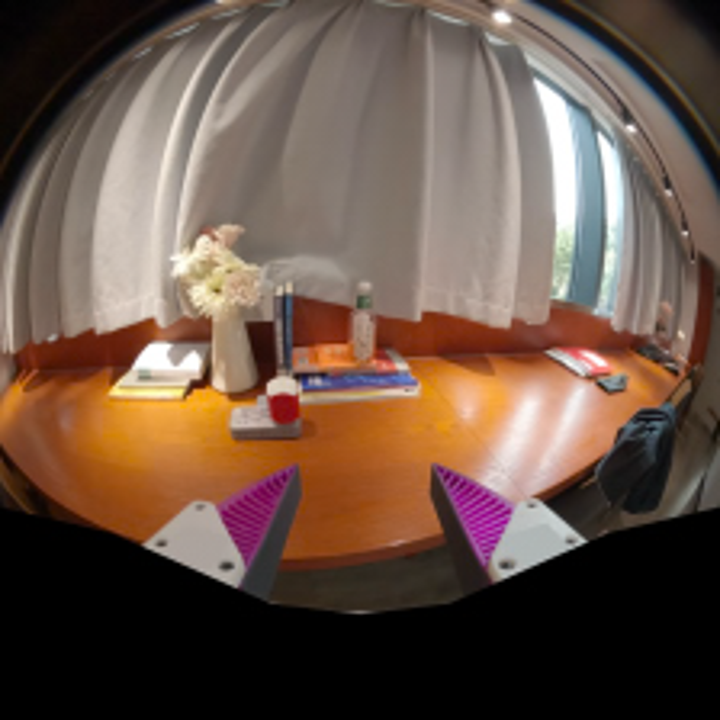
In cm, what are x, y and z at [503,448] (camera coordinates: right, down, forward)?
(29.1, 18.2, 50.1)

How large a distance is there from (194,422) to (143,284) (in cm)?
44.1

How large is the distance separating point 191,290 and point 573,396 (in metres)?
1.070

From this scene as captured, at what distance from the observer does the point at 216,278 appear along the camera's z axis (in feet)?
1.666

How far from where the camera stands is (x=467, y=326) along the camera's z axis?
2.961ft

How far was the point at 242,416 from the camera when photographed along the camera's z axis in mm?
511

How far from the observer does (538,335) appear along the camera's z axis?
3.247ft

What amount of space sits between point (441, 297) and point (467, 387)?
279 mm

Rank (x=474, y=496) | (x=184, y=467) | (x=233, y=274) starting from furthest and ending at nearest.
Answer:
(x=233, y=274), (x=184, y=467), (x=474, y=496)

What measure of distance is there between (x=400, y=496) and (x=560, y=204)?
1.410 metres

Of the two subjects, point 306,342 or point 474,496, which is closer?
point 474,496

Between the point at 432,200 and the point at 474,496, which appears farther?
the point at 432,200

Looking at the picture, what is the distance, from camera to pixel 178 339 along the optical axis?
0.723 meters

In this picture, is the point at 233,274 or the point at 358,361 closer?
the point at 233,274

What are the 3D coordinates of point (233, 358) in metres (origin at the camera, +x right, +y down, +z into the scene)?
(-0.302, -0.002, 0.620)

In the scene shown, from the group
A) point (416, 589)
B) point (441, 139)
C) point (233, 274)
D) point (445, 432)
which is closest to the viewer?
point (233, 274)

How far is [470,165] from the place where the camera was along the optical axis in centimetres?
62.3

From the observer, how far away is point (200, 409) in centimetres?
56.5

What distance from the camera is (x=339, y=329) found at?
2.663 ft

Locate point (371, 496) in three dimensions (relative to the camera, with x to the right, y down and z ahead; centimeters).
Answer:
(1.6, 21.3, 40.0)

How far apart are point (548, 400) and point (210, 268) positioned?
0.923 metres

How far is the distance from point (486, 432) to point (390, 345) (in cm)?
41.9

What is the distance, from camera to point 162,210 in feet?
1.460
